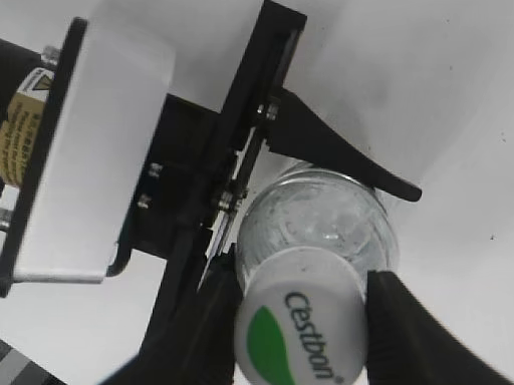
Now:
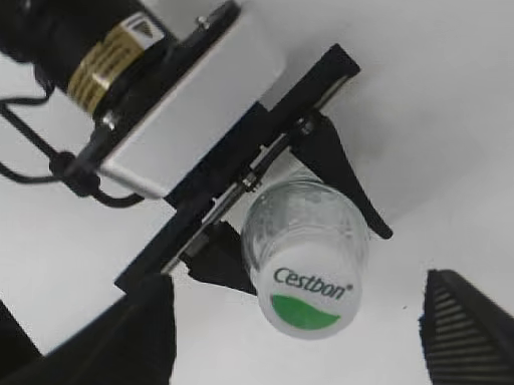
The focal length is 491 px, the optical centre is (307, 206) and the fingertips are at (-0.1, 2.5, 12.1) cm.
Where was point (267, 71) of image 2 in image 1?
[152, 82]
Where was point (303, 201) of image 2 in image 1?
[288, 205]
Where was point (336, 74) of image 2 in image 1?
[283, 33]
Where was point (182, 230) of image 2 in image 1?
[181, 276]
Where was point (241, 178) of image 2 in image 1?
[218, 201]
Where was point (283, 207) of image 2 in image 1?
[264, 223]
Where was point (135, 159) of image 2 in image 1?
[44, 254]
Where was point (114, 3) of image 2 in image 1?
[9, 69]
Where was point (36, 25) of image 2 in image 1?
out of view
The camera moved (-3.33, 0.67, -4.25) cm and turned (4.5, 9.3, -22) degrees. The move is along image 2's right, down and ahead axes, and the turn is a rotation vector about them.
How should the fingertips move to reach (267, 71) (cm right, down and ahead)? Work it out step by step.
In image 1: (152, 82)
Lens distortion: small
Without the rotation = (152, 82) rotated by (-4.5, -9.3, 22) degrees = (120, 50)
Shift in x = 120 - 267 = -147 px
Pixels from centre = 120 - 307 = -187 px
Depth = (focal length * move right - pixels from centre * move ahead) / shift = (491 * (-3.33) - (-187) * (-4.25)) / (-147) = (-1635.03 - 794.75) / (-147) = -2429.78 / (-147) = 16.5 cm
Right of the camera = (x - centre x) * depth / focal length = (267 - 307) * 16.5 / 491 = -1.3 cm
Down from the camera = (y - centre y) * depth / focal length = (71 - 206) * 16.5 / 491 = -4.5 cm
Offset = (right, down, depth) - fingertips = (-1.3, -4.5, 16.5) - (-0.1, 2.5, 12.1) = (-1.2, -7.0, 4.4) cm
Between the fingers? no
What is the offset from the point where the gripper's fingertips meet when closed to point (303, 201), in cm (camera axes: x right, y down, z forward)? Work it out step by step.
In image 1: (288, 205)
Lens distortion: small
Without the rotation = (288, 205) rotated by (-4.5, -9.3, 22) degrees = (203, 221)
Shift in x = 203 - 303 = -100 px
Pixels from centre = 203 - 307 = -104 px
Depth = (focal length * move right - pixels from centre * move ahead) / shift = (491 * (-3.33) - (-104) * (-4.25)) / (-100) = (-1635.03 - 442) / (-100) = -2077.03 / (-100) = 20.8 cm
Right of the camera = (x - centre x) * depth / focal length = (303 - 307) * 20.8 / 491 = -0.2 cm
Down from the camera = (y - centre y) * depth / focal length = (201 - 206) * 20.8 / 491 = -0.2 cm
Offset = (right, down, depth) - fingertips = (-0.2, -0.2, 20.8) - (-0.1, 2.5, 12.1) = (-0.1, -2.7, 8.7) cm
Between the fingers? no
